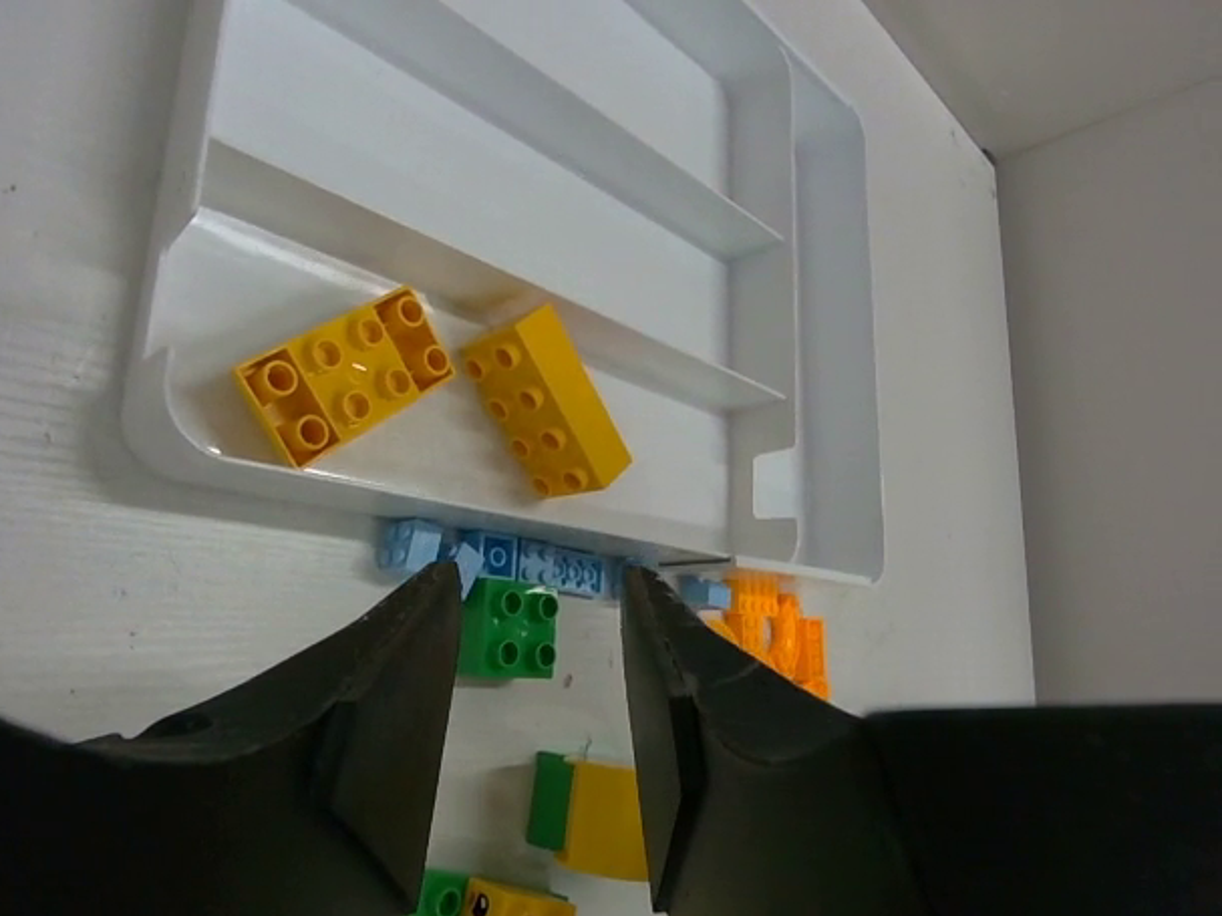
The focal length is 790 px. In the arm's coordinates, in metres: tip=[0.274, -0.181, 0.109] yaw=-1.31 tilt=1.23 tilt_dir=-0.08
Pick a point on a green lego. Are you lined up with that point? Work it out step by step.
Green lego: at (508, 615)
Going straight down, the gripper lands at: (301, 608)
Gap right in the picture ≈ 0.058 m
Gap up in the picture ≈ -0.001 m
Picture right, in the arm's axes = (cos(yaw), sin(yaw)) = (cos(-1.31), sin(-1.31)) = (0.258, -0.966)
Picture up, in the arm's axes = (-sin(yaw), cos(yaw)) = (0.966, 0.258)
Move = gap right * picture right + gap up * picture up = 0.058 * (0.258, -0.966) + (-0.001) * (0.966, 0.258) = (0.014, -0.056) m
Target = tip + move = (0.274, -0.181) + (0.014, -0.056) = (0.288, -0.237) m
Distance to move = sqrt(0.014^2 + (-0.056)^2) = 0.058 m
Lined up (within 0.02 m)? 0.058 >= 0.02, so no
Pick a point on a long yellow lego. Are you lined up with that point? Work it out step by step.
Long yellow lego: at (343, 377)
Going straight down, the gripper lands at: (301, 608)
Gap right in the picture ≈ -0.004 m
Gap up in the picture ≈ 0.062 m
Picture right, in the arm's axes = (cos(yaw), sin(yaw)) = (cos(-1.31), sin(-1.31)) = (0.258, -0.966)
Picture up, in the arm's axes = (-sin(yaw), cos(yaw)) = (0.966, 0.258)
Move = gap right * picture right + gap up * picture up = -0.004 * (0.258, -0.966) + 0.062 * (0.966, 0.258) = (0.059, 0.020) m
Target = tip + move = (0.274, -0.181) + (0.059, 0.020) = (0.333, -0.161) m
Distance to move = sqrt(0.059^2 + 0.020^2) = 0.062 m
Lined up (within 0.02 m)? 0.062 >= 0.02, so no
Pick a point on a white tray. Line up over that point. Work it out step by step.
White tray: at (639, 166)
Going straight down, the gripper lands at: (301, 608)
Gap right in the picture ≈ 0.116 m
Gap up in the picture ≈ 0.182 m
Picture right, in the arm's axes = (cos(yaw), sin(yaw)) = (cos(-1.31), sin(-1.31)) = (0.258, -0.966)
Picture up, in the arm's axes = (-sin(yaw), cos(yaw)) = (0.966, 0.258)
Move = gap right * picture right + gap up * picture up = 0.116 * (0.258, -0.966) + 0.182 * (0.966, 0.258) = (0.206, -0.065) m
Target = tip + move = (0.274, -0.181) + (0.206, -0.065) = (0.480, -0.246) m
Distance to move = sqrt(0.206^2 + (-0.065)^2) = 0.216 m
Already lined up (within 0.02 m)? 0.216 >= 0.02, so no
